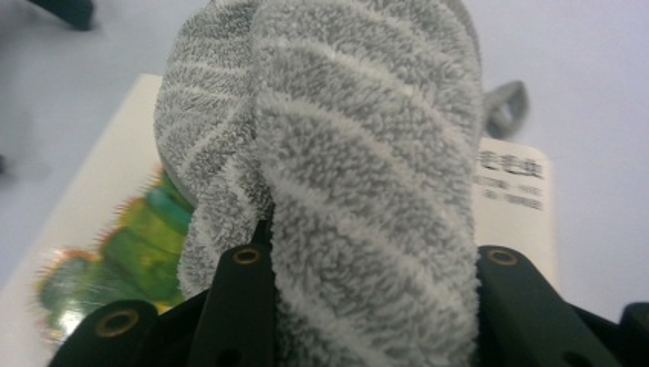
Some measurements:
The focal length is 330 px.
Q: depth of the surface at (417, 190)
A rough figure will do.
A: Approx. 7 cm.
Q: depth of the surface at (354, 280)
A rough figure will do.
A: Approx. 6 cm.
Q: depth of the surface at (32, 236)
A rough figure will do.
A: Approx. 14 cm.
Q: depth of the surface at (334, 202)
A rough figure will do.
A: Approx. 7 cm.
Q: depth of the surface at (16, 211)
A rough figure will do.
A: Approx. 14 cm.
